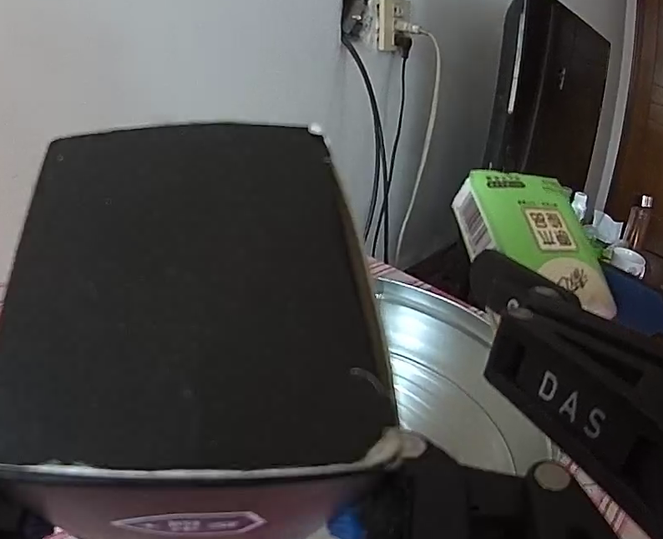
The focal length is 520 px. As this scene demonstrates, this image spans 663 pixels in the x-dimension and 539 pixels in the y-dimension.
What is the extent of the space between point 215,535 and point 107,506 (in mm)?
29

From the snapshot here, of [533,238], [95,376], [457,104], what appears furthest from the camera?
[457,104]

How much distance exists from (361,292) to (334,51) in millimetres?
639

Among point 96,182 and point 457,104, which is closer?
point 96,182

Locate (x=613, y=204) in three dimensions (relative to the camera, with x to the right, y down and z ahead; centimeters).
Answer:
(201.5, -38.0, 319.2)

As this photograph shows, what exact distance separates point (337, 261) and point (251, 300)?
0.054 ft

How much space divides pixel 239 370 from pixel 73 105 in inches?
16.93

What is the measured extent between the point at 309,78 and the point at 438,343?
0.394 meters

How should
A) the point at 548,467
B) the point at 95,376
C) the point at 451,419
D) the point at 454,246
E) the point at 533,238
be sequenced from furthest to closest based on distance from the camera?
1. the point at 454,246
2. the point at 451,419
3. the point at 533,238
4. the point at 548,467
5. the point at 95,376

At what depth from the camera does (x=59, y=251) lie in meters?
0.075

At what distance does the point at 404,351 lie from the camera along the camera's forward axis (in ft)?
1.373

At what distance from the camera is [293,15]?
570 mm

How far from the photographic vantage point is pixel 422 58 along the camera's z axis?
32.66 inches

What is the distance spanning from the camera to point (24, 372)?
0.062m

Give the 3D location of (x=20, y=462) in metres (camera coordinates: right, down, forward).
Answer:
(-0.039, 0.027, 0.055)

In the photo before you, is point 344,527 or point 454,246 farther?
point 454,246

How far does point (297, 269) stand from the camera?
0.082 metres

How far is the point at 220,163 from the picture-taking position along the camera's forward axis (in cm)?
9.5

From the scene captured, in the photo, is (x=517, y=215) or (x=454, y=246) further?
(x=454, y=246)

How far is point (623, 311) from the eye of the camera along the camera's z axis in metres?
0.178

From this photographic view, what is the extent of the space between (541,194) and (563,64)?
85.9cm

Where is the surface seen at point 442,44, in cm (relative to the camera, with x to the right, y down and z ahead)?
(22.3, -39.7, 86.7)

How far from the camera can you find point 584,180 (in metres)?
1.451
